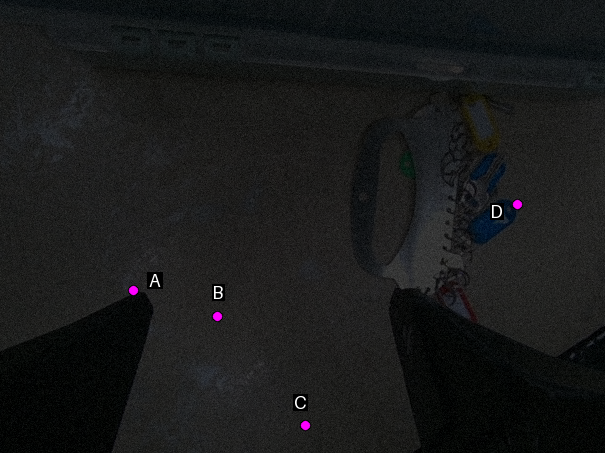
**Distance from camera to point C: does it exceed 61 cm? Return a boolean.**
False

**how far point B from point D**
Around 26 cm

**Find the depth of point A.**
Around 29 cm

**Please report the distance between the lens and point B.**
Around 30 cm

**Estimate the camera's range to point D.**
Around 34 cm

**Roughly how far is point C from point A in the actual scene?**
Around 17 cm

